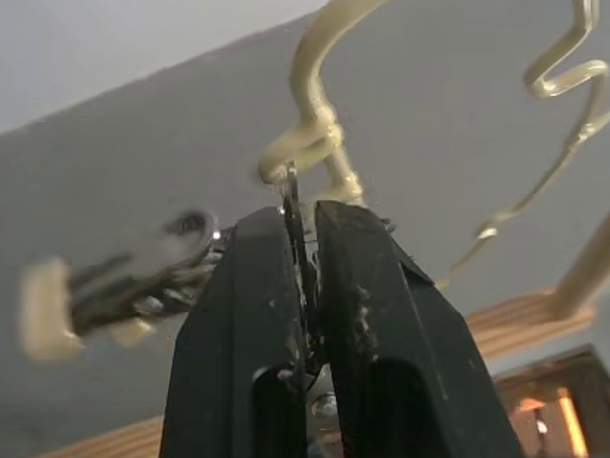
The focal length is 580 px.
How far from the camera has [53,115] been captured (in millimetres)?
935

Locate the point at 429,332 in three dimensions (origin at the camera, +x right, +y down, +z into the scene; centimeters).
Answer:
(1.5, 1.2, 7.0)

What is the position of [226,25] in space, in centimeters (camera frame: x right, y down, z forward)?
(-12.9, -33.2, 91.1)

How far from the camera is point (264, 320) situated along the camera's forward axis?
0.233ft

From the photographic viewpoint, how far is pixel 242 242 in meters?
0.086

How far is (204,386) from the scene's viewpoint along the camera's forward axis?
2.58 inches

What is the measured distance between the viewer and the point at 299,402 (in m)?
0.067

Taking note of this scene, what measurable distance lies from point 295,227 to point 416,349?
0.037 m

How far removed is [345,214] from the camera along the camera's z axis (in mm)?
91

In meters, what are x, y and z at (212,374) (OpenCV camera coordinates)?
(-0.011, 0.016, 0.067)

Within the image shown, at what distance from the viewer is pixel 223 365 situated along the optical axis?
6.7 cm

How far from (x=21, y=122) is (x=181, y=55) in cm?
30.3

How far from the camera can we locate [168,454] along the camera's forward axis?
0.202ft

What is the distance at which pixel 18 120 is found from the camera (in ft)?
3.087

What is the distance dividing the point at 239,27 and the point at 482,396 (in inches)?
36.78
